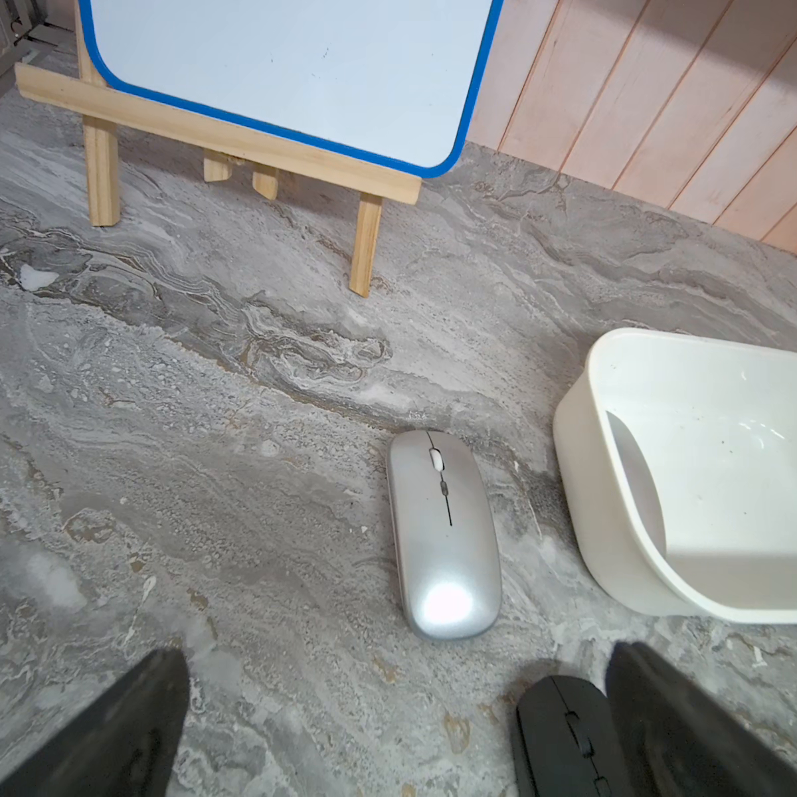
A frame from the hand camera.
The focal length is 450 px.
[request] In the gripper frame, how far must I translate up or down so I'm aligned with the black mouse at (566, 742) in metres?
[reply] down: 0.129 metres
[request] Where is the whiteboard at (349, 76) left-right relative to the gripper fingers, and how far in metres?
[reply] left: 0.027 metres
[request] How far should you strafe to line up with the outer silver mouse at (442, 519) in metres?
[reply] right: 0.023 metres
[request] how far forward along the gripper's pointing direction is the whiteboard relative to the finger tips
Measure in metres.
[reply] 0.233 metres
